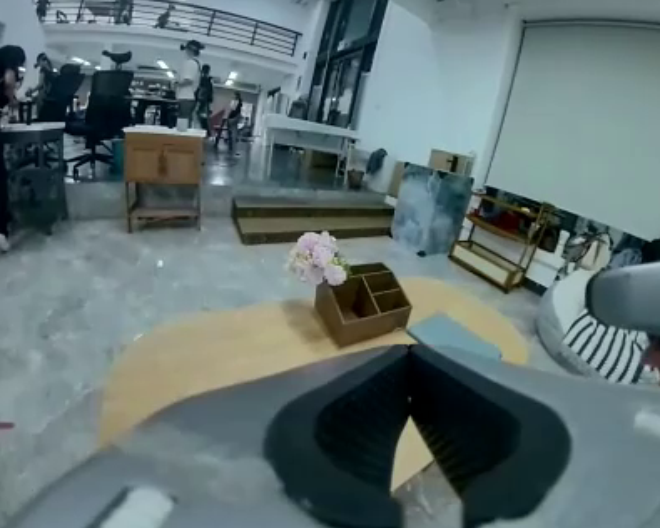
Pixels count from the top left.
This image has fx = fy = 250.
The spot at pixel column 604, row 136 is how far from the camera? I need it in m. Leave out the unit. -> 1.008
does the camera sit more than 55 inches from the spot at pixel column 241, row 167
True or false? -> True
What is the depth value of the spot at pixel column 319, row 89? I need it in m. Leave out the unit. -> 5.101
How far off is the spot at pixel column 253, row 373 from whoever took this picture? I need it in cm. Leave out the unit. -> 48.6
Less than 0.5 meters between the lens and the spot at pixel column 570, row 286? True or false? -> False
